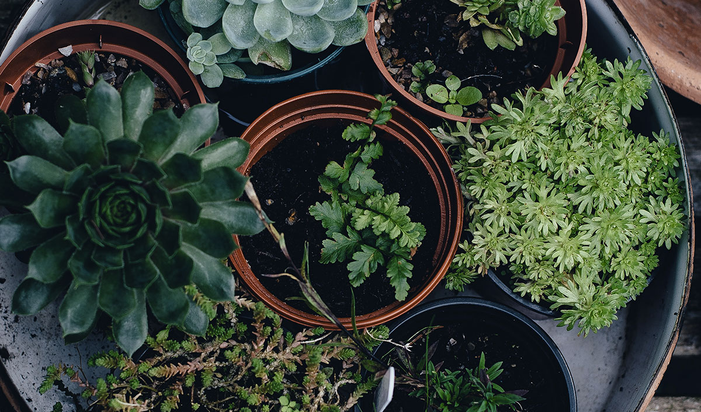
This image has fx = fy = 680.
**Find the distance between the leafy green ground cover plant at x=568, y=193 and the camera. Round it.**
30 cm.

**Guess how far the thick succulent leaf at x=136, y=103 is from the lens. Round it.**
25 cm.

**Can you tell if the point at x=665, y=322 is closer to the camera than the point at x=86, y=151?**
No.

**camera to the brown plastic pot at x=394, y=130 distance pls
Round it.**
32 cm.

